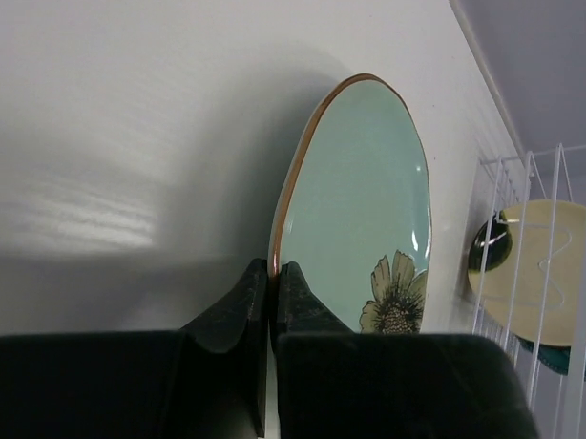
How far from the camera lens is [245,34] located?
161 millimetres

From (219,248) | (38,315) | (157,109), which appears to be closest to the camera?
(38,315)

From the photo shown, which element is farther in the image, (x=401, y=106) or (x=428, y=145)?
(x=428, y=145)

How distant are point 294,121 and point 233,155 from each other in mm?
44

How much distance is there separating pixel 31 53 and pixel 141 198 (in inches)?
1.98

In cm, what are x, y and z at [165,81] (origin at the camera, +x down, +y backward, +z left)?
(-4.9, -13.3, 4.5)

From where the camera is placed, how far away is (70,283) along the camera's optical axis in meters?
0.112

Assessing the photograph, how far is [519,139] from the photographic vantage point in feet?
1.977

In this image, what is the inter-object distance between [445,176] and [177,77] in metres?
0.283

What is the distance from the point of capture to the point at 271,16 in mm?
172

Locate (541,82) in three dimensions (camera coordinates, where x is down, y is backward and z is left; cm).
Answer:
(-17.3, -47.2, -31.4)

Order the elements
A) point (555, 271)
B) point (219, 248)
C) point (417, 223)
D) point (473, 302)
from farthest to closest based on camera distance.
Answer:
point (473, 302) > point (555, 271) > point (417, 223) > point (219, 248)

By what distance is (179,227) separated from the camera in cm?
14.1

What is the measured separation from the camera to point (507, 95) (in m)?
0.510

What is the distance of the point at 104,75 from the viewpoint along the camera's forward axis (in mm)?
118

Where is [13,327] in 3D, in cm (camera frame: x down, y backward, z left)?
(3.0, -10.2, 7.8)

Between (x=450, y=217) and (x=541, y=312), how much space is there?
0.432 feet

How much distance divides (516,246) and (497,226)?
0.029 m

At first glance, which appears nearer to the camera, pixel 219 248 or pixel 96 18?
pixel 96 18

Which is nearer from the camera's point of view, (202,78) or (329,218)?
(202,78)

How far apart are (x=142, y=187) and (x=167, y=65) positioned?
0.045 meters

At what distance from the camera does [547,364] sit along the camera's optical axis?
44.9cm

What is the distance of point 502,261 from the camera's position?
0.403 meters
